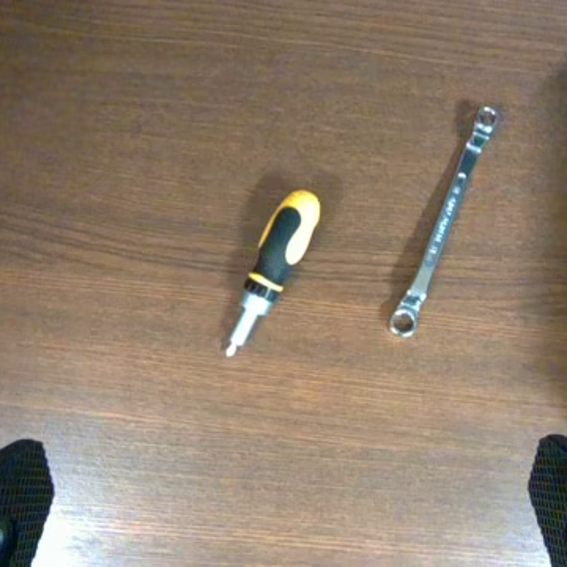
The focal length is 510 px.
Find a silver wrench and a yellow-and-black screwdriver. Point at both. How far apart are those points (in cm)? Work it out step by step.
Silver wrench: at (407, 314), depth ≈ 35.0 cm
Yellow-and-black screwdriver: at (290, 226), depth ≈ 32.6 cm
Offset in the image plane ≈ 9.8 cm
Depth offset = 35.0 - 32.6 = 2.4 cm
Total distance = sqrt(offset in the image plane^2 + depth offset^2) = sqrt(9.8^2 + 2.4^2) = 10.1 cm
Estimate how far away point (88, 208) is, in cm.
36.2
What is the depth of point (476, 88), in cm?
36.0
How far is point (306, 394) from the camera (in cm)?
34.8
